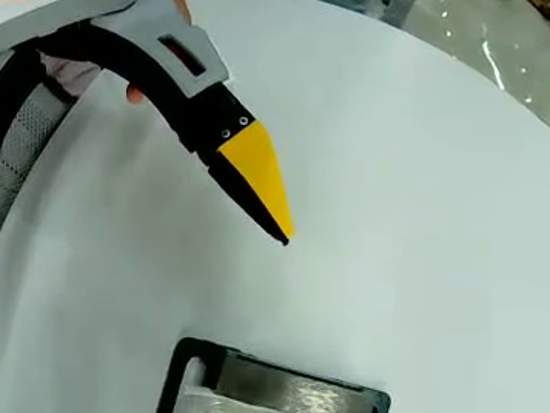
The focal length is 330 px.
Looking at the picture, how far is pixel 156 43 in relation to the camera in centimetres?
11.4

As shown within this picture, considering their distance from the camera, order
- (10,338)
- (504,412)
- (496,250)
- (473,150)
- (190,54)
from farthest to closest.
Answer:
(473,150)
(496,250)
(504,412)
(10,338)
(190,54)

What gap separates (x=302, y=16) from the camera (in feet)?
1.07

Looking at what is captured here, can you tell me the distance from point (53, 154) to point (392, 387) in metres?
0.30

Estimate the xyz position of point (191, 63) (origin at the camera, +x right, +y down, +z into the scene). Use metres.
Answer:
(-0.032, -0.060, 0.121)

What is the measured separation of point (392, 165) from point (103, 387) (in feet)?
0.85

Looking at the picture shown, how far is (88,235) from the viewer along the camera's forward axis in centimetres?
19.3

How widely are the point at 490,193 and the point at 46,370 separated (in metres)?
0.38

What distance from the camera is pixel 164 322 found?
0.18 m

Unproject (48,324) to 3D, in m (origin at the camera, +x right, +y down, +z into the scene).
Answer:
(-0.149, 0.068, 0.164)

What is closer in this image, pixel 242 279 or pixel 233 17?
pixel 242 279

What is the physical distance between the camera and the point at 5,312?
16.2 centimetres

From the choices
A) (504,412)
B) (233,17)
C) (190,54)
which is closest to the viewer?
(190,54)

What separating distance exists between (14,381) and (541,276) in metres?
0.45

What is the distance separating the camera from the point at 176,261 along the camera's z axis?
0.19m

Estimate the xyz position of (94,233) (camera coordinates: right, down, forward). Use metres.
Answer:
(-0.120, 0.013, 0.194)

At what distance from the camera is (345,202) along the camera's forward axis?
22.6 centimetres

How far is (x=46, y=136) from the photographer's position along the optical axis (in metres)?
0.23

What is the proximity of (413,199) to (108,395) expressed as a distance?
25.4 cm

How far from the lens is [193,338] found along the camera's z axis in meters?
0.17

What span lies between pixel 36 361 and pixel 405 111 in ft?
1.17

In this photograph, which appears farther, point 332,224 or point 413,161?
point 413,161

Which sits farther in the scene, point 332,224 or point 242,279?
point 332,224
